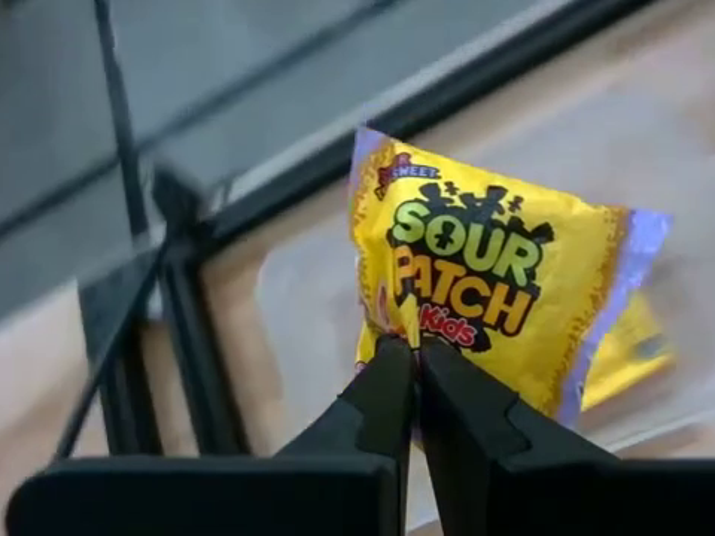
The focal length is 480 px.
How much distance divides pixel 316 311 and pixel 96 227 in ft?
5.023

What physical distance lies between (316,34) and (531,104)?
1.432m

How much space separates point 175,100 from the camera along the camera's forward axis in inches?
64.87

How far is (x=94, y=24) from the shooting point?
195.5 centimetres

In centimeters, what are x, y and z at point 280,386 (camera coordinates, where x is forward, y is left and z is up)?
(27.1, 4.3, -6.6)

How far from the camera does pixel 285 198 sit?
30.1cm

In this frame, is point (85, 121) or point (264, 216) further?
point (85, 121)

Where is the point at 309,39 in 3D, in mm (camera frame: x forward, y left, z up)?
(1538, 153, 726)

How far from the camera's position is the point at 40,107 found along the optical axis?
1.890 m

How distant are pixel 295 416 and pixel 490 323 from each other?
18.2 centimetres

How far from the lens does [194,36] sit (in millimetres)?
1728

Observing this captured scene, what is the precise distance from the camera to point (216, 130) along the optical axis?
5.038 ft

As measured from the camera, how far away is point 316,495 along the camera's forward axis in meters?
0.035

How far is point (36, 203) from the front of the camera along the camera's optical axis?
170.7cm

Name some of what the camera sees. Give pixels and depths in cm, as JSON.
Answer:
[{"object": "yellow candy", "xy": [635, 358], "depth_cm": 21.0}]

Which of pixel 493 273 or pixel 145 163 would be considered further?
pixel 145 163

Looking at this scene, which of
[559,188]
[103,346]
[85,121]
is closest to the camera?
[559,188]

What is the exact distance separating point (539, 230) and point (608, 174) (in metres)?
0.176
